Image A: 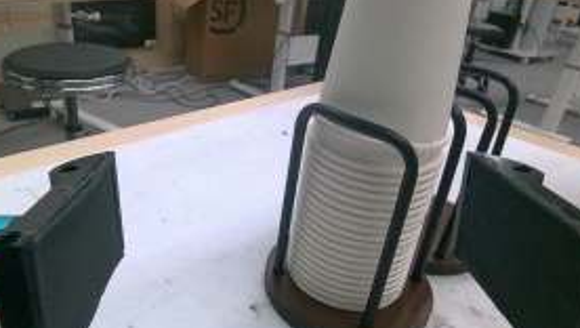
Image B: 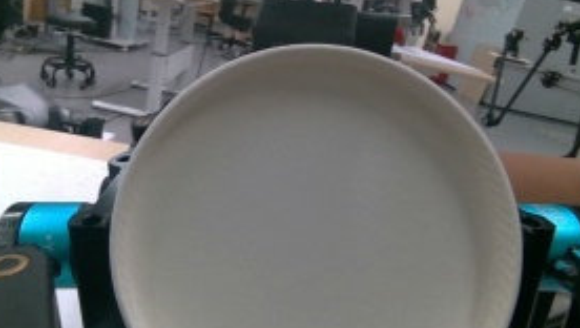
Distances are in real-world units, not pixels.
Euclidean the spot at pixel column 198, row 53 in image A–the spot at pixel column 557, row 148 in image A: 7.9 feet
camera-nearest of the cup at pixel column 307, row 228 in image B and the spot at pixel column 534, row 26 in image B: the cup at pixel column 307, row 228 in image B
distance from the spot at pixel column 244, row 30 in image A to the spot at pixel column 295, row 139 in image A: 8.7 feet
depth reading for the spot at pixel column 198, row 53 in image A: 9.1 feet
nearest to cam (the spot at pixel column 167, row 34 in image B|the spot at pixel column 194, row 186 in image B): the spot at pixel column 194, row 186 in image B
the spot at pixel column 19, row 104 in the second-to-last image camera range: 6.4 feet
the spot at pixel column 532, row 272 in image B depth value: 0.3 feet
